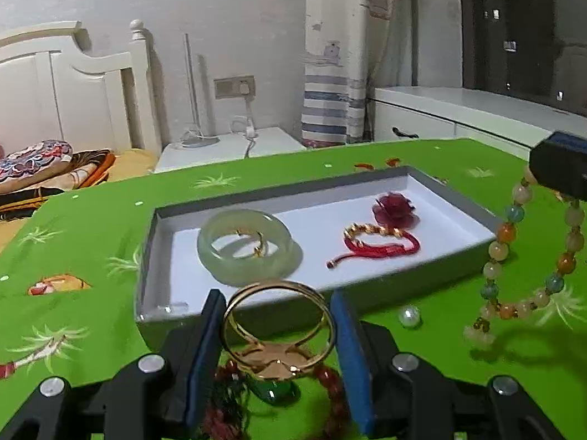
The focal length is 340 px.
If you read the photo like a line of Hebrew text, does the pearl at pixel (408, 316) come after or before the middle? before
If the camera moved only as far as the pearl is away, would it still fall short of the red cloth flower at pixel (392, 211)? yes
